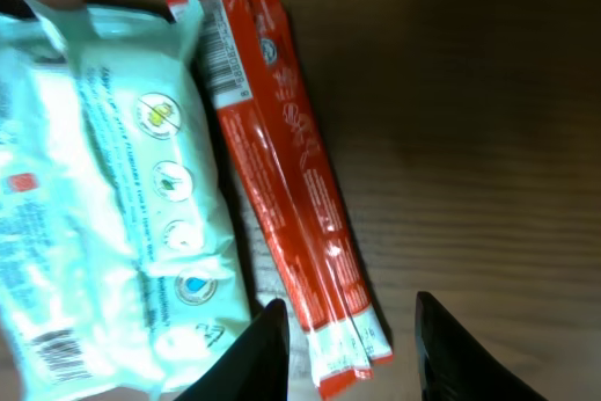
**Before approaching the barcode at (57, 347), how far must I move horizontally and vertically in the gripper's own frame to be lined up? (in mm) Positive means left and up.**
[89, -21]

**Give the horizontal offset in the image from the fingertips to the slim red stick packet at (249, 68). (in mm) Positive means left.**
29

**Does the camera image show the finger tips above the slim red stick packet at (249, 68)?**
Nope.

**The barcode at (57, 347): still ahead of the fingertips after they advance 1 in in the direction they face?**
Nope.

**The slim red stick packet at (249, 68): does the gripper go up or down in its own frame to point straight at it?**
up

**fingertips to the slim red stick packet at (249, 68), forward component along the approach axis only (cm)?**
4.7

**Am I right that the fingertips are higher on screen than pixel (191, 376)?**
Yep.

